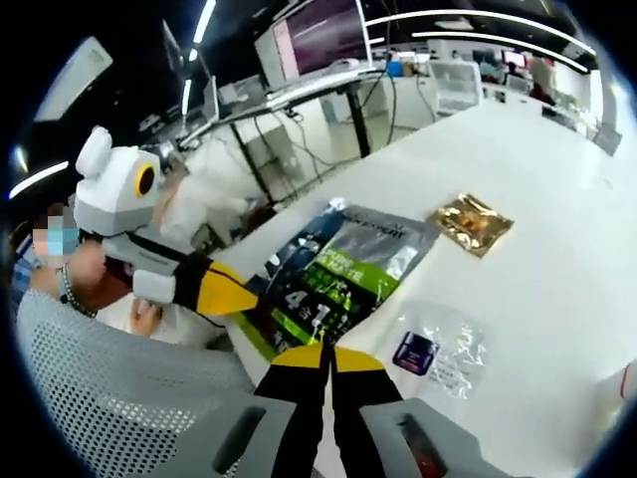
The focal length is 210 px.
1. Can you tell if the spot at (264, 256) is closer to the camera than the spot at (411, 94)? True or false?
True.
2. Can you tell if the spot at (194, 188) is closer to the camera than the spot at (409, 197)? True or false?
False.
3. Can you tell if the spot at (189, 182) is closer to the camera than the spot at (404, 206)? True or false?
False.
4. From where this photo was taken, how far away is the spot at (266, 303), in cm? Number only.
15.4
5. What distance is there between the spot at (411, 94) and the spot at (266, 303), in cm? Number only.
273.4
